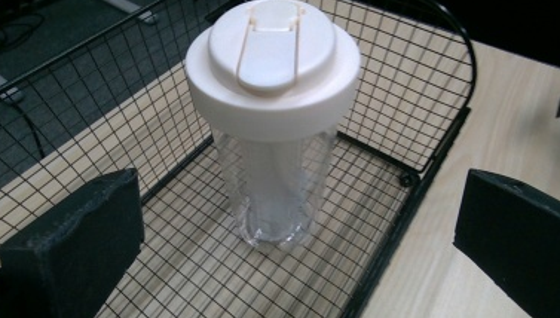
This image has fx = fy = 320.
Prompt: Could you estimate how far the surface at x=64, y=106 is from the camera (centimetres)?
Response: The camera is 129.3 cm from the surface at x=64, y=106.

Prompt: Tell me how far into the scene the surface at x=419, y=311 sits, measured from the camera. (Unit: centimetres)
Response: It's roughly 25.3 cm from the lens.

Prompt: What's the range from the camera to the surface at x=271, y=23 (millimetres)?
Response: About 155 mm.

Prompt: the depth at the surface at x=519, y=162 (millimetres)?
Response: The surface at x=519, y=162 sits about 338 mm away.

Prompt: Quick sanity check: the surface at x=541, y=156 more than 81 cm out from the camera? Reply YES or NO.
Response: NO

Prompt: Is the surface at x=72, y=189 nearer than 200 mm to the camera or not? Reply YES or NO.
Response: NO

